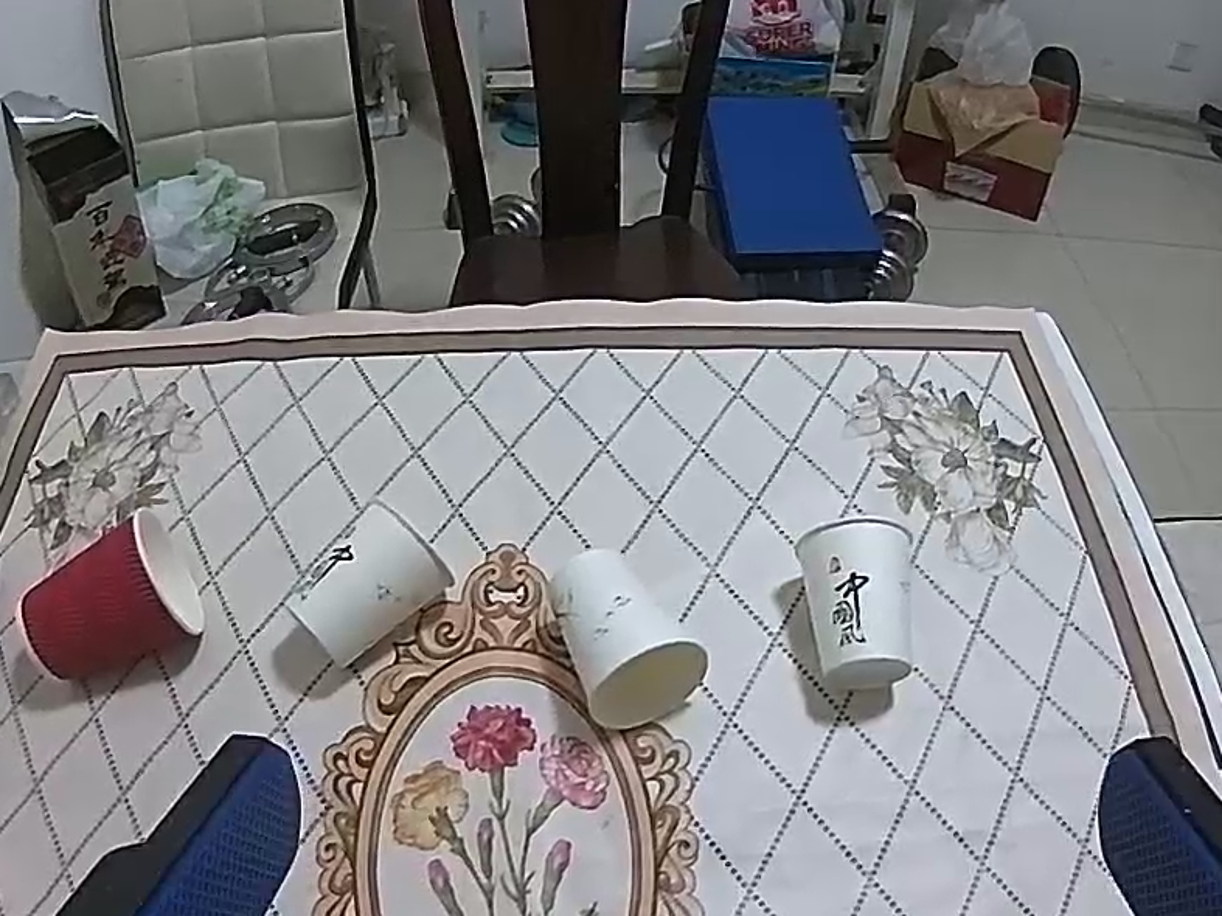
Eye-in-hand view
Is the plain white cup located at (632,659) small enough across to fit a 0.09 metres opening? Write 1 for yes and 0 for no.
1
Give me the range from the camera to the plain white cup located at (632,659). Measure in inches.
19.7 inches
